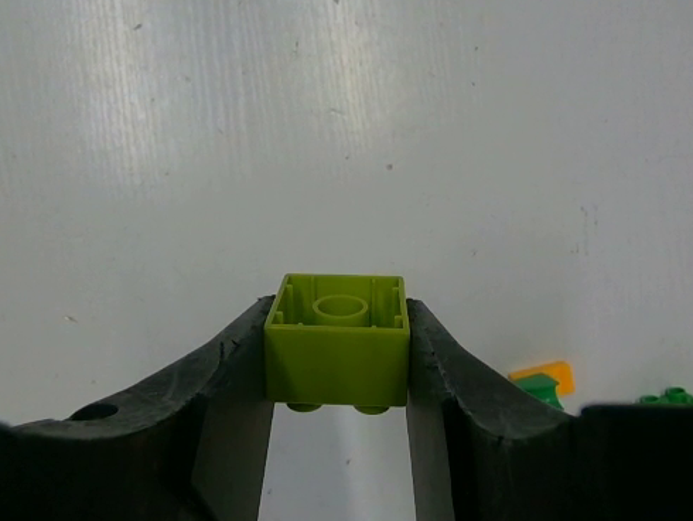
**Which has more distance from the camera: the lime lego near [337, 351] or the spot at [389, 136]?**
spot at [389, 136]

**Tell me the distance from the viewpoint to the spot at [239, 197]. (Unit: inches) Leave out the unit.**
11.1

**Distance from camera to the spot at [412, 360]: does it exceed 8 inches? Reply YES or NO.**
NO

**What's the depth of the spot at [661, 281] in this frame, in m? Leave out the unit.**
0.307

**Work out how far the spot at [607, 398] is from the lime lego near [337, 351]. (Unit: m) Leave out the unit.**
0.250

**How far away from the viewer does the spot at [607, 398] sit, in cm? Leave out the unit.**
31.2

